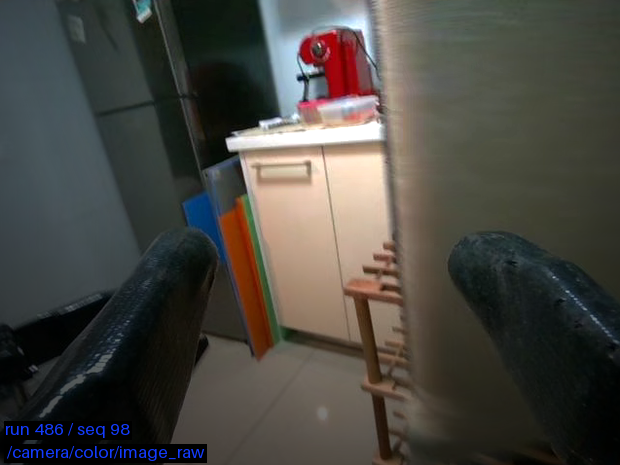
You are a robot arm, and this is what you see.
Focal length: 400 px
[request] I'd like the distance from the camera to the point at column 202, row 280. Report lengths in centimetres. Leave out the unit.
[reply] 9.2
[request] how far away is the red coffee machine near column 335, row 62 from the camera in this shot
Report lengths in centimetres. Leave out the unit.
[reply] 124.6
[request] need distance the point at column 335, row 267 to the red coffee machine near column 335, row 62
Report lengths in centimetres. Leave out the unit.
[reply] 65.3
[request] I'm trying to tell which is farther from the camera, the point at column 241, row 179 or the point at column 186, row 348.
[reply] point at column 241, row 179
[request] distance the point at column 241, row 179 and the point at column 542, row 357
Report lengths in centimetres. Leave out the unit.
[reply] 125.7
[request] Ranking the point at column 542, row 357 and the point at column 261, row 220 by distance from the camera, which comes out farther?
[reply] point at column 261, row 220
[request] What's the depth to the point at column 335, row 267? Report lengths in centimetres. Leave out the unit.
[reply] 120.3
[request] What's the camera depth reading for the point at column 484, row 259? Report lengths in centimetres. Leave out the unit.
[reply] 9.1
